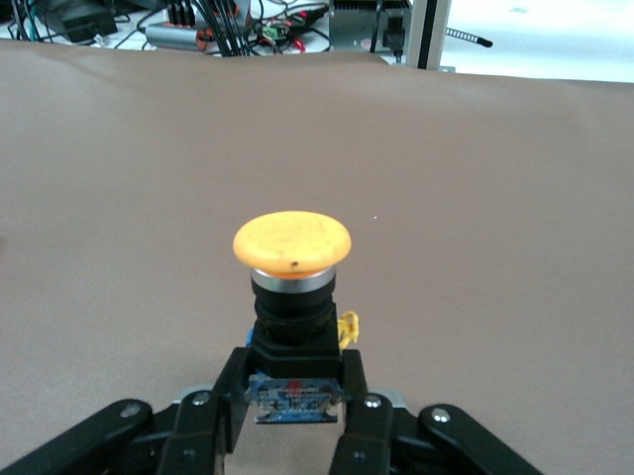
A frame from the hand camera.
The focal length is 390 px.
the spot at pixel x=16, y=244 camera distance:
291 mm.
the spot at pixel x=51, y=159-the spot at pixel x=601, y=196 closer to camera:
The spot at pixel x=601, y=196.
the spot at pixel x=286, y=58 distance from viewpoint:
516 mm.
